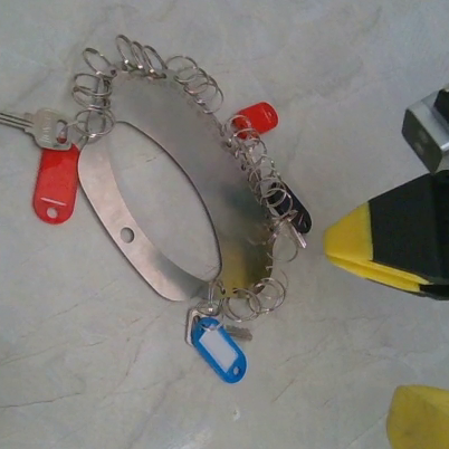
- Which lateral direction should the end effector move to line up with the red-tagged key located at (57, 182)? Format: JSON
- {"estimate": "left"}
- Against the blue tag, is the red-tagged key positioned right or left in this shot? Format: JSON
- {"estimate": "left"}
- The blue tag stays where it is. Does the red-tagged key need to move up or down in the image to get there? Format: JSON
- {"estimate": "down"}
